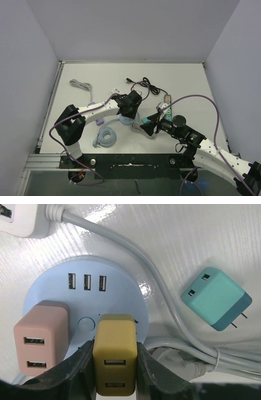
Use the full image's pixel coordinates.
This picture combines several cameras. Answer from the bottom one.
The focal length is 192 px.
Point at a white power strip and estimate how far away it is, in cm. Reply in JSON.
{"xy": [8, 216], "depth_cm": 12.7}
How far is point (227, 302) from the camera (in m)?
0.163
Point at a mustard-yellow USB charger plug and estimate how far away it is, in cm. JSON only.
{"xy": [115, 351], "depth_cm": 10.9}
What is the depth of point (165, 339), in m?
0.183
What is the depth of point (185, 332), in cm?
18.6
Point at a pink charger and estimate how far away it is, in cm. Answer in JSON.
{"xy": [42, 339], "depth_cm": 11.9}
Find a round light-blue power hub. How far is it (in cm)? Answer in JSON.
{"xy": [86, 287], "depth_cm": 15.0}
